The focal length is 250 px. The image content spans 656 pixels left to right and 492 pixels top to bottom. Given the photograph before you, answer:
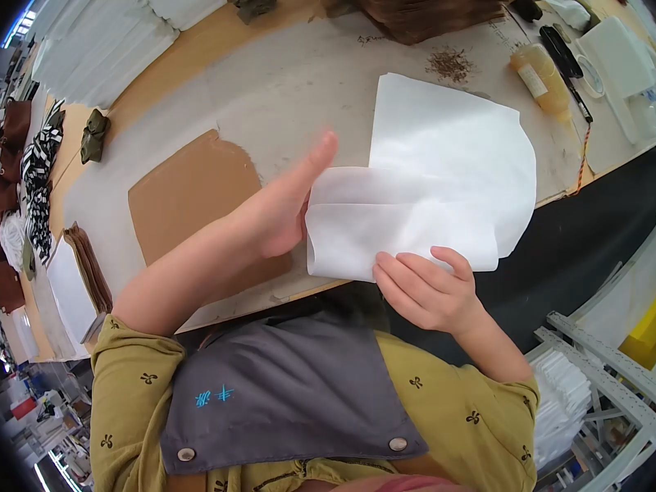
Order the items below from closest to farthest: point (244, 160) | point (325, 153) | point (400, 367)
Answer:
point (325, 153) < point (400, 367) < point (244, 160)

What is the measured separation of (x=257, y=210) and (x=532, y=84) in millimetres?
386

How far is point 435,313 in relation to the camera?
225mm

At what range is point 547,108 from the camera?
21.8 cm

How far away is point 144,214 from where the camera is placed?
1.047 feet

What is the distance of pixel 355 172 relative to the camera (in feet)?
0.820

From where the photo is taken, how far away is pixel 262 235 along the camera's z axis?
8.59 inches

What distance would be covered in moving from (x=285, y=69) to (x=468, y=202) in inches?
11.22

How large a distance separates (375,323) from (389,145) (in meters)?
0.269

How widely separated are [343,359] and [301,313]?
0.122 metres

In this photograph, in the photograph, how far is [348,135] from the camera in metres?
0.274

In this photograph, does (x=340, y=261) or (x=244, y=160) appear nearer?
(x=340, y=261)

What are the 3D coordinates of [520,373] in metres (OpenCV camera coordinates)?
(0.285, 0.194, 0.261)

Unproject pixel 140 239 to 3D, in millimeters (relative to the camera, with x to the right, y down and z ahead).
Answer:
(-301, -8, 325)

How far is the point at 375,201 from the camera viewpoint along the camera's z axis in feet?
0.859

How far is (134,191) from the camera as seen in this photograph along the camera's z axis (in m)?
0.319

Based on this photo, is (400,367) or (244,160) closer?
(400,367)

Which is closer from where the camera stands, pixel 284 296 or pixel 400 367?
pixel 400 367

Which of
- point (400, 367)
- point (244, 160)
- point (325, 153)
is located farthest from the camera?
point (244, 160)

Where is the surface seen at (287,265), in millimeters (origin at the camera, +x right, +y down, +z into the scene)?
(-49, 24, 300)

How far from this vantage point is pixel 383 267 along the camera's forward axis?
25.5 centimetres

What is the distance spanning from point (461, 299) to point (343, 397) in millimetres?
147

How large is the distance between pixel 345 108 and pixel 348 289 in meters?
0.327
